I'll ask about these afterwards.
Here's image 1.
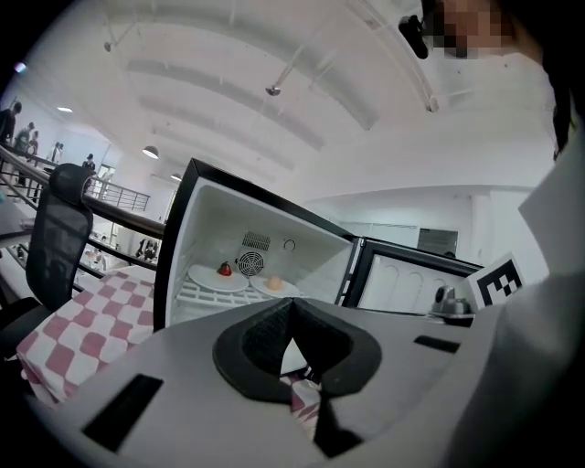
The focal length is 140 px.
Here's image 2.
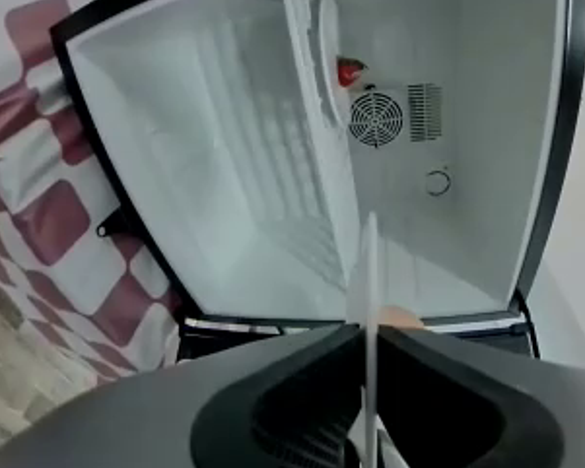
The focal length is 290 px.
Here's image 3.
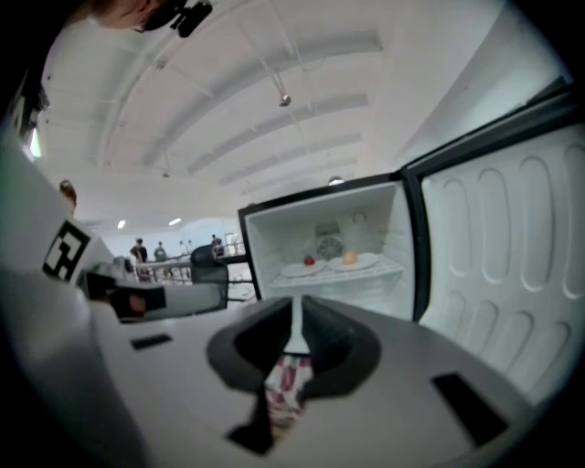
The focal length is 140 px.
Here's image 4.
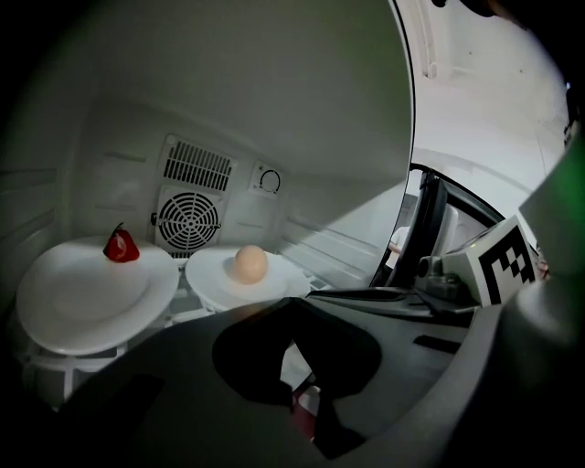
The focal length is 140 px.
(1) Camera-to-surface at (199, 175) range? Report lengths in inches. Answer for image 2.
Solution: Approx. 16.7 inches
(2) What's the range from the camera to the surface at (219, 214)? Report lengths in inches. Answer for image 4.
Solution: Approx. 7.6 inches
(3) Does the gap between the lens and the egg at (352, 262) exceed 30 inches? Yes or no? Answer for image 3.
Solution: No
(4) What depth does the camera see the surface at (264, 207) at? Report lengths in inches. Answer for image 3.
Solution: Approx. 12.6 inches
